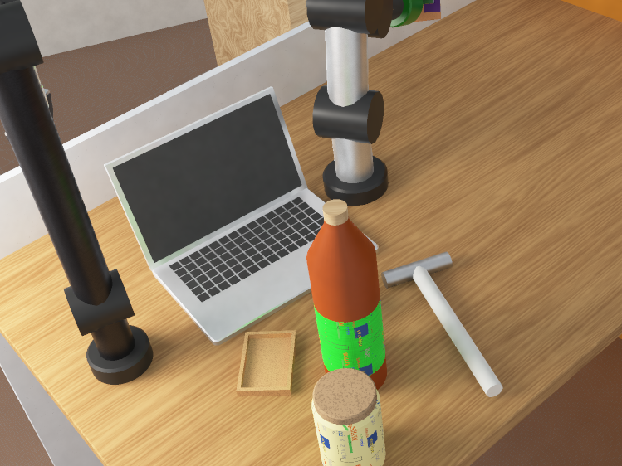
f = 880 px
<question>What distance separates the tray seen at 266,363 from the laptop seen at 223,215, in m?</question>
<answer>0.3 m</answer>
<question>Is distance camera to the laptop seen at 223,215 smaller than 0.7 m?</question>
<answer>No</answer>
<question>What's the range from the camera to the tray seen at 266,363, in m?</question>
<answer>1.3 m</answer>
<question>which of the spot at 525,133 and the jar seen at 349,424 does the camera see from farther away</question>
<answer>The spot at 525,133</answer>
